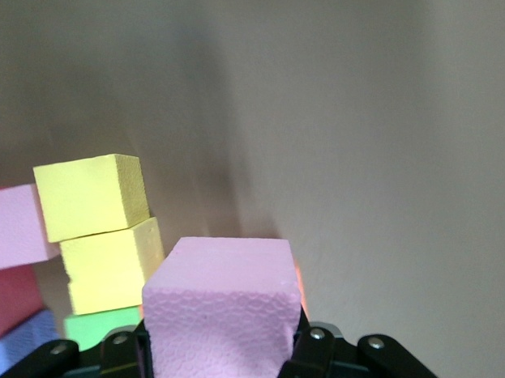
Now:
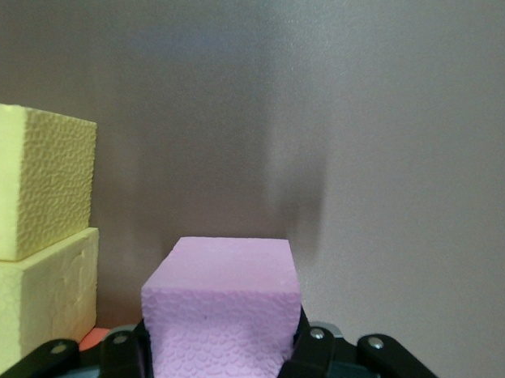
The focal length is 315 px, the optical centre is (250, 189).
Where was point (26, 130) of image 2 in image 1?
[116, 164]
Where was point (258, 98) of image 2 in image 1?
[224, 115]
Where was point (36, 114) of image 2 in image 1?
[117, 156]
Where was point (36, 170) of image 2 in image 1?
[123, 184]
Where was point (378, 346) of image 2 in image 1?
on the gripper
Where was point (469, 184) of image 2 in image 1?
[363, 127]
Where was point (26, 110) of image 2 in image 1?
[114, 155]
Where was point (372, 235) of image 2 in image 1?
[315, 174]
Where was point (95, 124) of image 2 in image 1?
[138, 158]
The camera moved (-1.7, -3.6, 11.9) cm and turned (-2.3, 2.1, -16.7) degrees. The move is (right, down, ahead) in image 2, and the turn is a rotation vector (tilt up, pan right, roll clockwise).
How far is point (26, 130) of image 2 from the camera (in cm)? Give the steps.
Same point in image 1: (116, 164)
Lens distortion: small
Without the rotation = (116, 164) rotated by (2.3, -2.1, 16.7) degrees = (116, 111)
Shift in x = 116 - 26 = 90 px
Pixels from centre = 116 - 250 = -134 px
Depth = (focal length × move right - pixels from centre × move ahead) / shift = (315 × (-1.7) - (-134) × 11.9) / 90 = (-535.5 - (-1594.6)) / 90 = 1059.1 / 90 = 11.8 cm
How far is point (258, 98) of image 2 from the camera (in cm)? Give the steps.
Same point in image 1: (224, 115)
Lens distortion: small
Without the rotation = (224, 115) rotated by (2.3, -2.1, 16.7) degrees = (237, 95)
Shift in x = 237 - 258 = -21 px
Pixels from centre = 237 - 250 = -13 px
Depth = (focal length × move right - pixels from centre × move ahead) / shift = (315 × (-1.7) - (-13) × 11.9) / (-21) = (-535.5 - (-154.7)) / (-21) = -380.8 / (-21) = 18.1 cm
